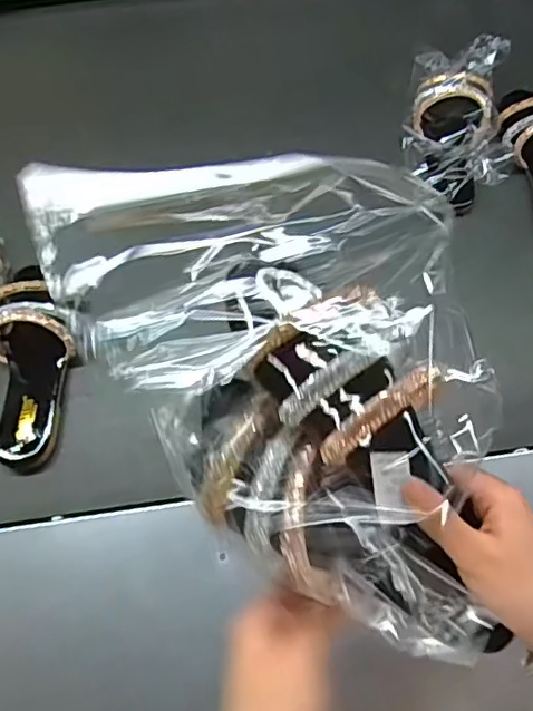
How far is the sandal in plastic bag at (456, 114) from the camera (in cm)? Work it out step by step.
Endpoints: (463, 48), (465, 212)
Real size ≈ 21.6 cm
Apparent size = √((465 - 463)² + (212 - 48)²) = 164 px
Focal length ≈ 620 px
Depth = focal length × real size / apparent size = 620 × 21.6 / 164 = 81.7 cm
